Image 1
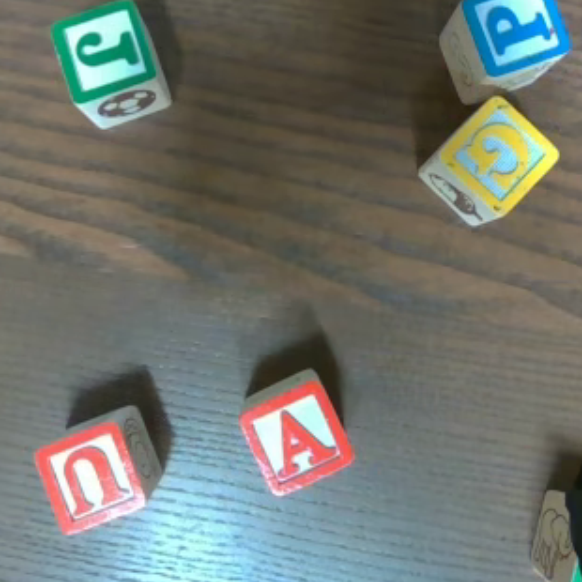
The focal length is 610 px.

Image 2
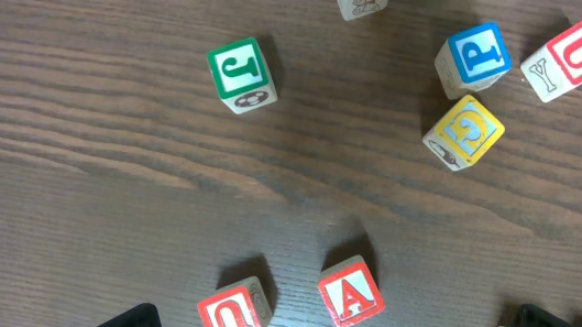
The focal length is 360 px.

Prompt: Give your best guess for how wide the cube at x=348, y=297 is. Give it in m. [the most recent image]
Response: Approx. 0.031 m

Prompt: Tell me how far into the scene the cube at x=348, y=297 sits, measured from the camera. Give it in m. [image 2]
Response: Approx. 0.198 m

